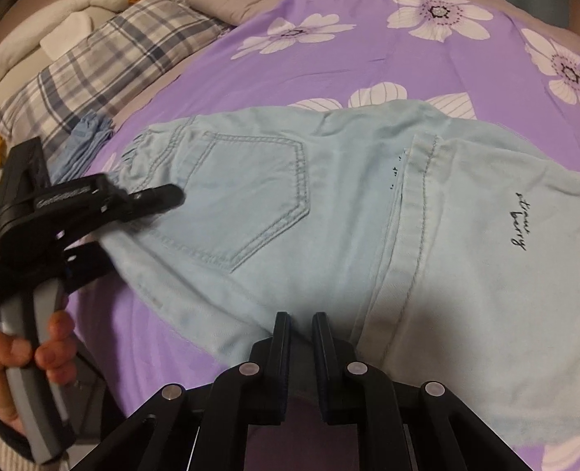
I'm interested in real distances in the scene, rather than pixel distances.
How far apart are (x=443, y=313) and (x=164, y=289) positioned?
14.7 cm

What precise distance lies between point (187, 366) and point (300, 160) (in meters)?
0.138

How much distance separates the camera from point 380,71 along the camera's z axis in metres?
0.230

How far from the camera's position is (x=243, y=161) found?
0.555ft

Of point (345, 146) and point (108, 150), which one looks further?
point (108, 150)

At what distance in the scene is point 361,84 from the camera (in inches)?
8.59

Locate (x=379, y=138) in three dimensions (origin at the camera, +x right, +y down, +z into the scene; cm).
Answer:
(5.9, -6.7, 15.5)

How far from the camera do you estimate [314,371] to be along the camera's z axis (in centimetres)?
9.6

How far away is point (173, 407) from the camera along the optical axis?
0.177ft

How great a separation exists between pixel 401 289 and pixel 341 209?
0.052 m

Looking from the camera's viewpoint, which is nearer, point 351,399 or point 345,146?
point 351,399

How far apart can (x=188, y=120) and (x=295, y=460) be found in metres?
0.264

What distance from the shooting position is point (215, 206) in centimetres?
16.0

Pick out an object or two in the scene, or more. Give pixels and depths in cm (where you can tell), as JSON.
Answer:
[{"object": "folded blue cloth", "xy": [86, 143]}, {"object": "purple flowered bedspread", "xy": [424, 65], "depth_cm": 22.4}, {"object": "plaid pillow", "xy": [103, 65]}]

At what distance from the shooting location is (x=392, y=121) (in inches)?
6.33

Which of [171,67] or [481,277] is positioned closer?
[481,277]

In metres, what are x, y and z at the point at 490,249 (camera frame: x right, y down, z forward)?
(0.104, 0.005, 0.102)

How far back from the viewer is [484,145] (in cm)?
12.9
